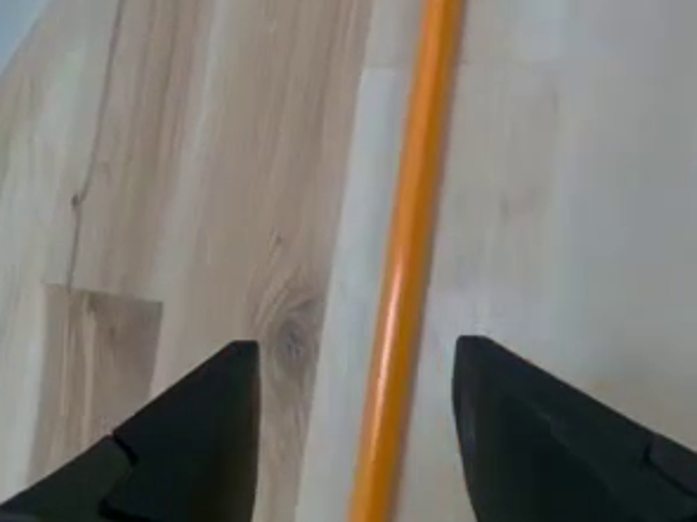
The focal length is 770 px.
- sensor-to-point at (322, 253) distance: 6.7 inches
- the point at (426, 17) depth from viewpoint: 6.5 inches
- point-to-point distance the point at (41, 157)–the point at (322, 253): 3.7 inches
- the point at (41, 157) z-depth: 8.3 inches
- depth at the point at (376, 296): 6.5 inches
